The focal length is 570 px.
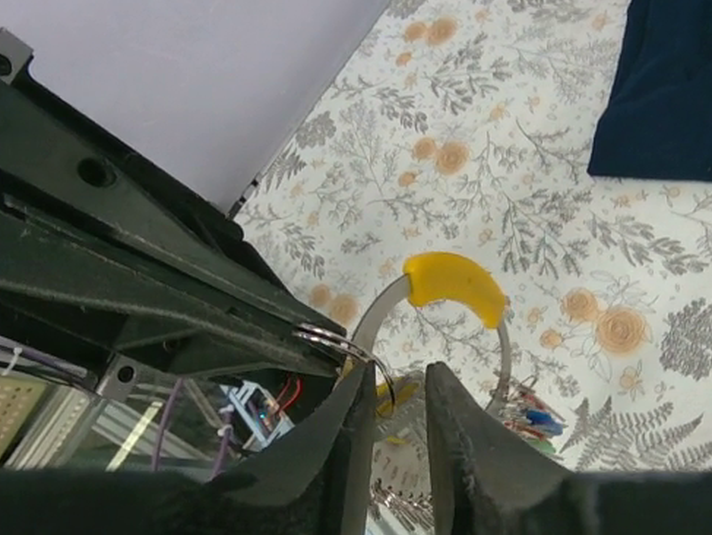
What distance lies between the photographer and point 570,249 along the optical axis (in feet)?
1.634

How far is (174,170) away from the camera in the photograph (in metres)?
0.788

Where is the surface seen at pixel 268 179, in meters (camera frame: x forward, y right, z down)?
(0.779, -0.115, -0.116)

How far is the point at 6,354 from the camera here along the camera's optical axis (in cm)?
76.3

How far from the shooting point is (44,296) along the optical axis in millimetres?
154

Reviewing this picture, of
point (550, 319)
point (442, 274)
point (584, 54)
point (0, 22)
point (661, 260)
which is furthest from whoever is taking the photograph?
point (0, 22)

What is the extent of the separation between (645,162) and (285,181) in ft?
1.448

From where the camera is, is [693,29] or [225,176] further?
[225,176]

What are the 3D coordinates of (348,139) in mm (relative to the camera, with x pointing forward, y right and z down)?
(716, -8, -156)

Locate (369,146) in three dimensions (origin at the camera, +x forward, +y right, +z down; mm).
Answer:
(690, 17, -142)

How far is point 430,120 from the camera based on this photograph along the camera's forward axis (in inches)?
25.54

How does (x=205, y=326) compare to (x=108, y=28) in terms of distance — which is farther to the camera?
(x=108, y=28)

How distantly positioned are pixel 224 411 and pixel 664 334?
0.477 m

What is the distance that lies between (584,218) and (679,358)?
14.9cm

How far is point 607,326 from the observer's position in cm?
45.5

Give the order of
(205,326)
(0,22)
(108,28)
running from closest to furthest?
(205,326) → (0,22) → (108,28)

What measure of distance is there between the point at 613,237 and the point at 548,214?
65 millimetres

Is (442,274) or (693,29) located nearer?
(442,274)

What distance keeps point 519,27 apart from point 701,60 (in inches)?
8.47

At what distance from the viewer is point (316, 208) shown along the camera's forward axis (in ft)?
2.315

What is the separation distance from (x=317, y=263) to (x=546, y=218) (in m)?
0.269

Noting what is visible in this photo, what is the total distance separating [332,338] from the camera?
0.509 ft

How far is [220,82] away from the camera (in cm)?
76.4
